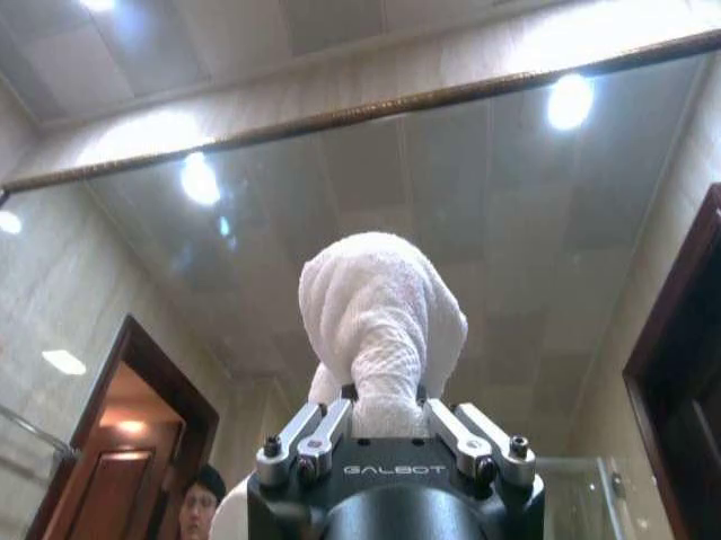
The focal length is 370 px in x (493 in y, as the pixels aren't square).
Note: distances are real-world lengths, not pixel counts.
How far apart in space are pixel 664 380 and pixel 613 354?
0.290 meters

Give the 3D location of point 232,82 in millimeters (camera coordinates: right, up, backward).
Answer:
(-419, 462, -1196)

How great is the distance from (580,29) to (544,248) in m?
0.736

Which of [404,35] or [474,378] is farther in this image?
[474,378]

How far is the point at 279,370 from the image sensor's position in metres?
2.213

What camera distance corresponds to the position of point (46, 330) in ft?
4.396

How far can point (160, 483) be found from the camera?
196.6 cm

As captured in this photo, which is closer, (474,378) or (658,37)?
(658,37)

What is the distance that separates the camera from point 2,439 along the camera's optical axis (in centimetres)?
119.0

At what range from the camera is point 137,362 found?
5.872 ft

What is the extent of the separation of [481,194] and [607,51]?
604mm

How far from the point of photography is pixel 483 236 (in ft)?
4.851

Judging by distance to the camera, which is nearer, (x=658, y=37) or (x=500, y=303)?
(x=658, y=37)

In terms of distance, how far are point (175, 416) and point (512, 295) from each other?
1.939 m

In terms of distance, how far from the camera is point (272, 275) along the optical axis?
67.98 inches

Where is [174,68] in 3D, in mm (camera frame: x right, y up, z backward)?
(-611, 497, -1194)

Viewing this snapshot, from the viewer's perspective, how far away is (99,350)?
152.4 cm

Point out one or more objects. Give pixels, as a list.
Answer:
- towel (379, 321)
